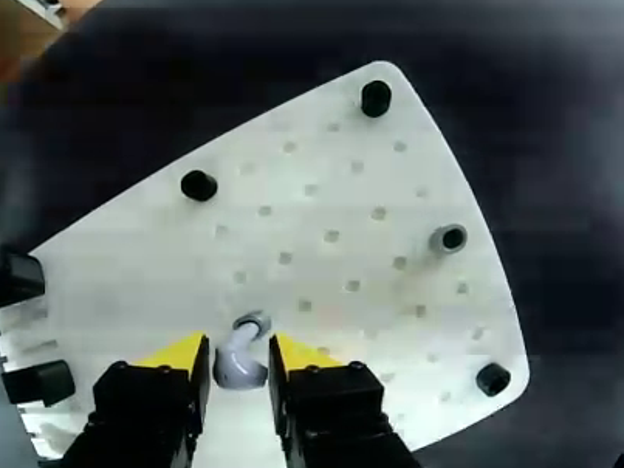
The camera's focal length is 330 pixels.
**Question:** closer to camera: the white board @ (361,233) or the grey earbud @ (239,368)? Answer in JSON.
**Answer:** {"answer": "grey earbud"}

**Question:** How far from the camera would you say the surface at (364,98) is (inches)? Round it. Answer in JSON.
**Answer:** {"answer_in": 5}

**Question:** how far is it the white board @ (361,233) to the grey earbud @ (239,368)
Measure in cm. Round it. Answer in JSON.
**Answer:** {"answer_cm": 7}

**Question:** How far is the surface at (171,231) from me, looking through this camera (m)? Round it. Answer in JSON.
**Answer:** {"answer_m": 0.13}

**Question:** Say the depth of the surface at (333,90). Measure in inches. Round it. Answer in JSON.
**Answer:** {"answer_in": 5}

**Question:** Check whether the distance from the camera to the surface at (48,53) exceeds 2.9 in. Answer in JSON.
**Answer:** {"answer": true}

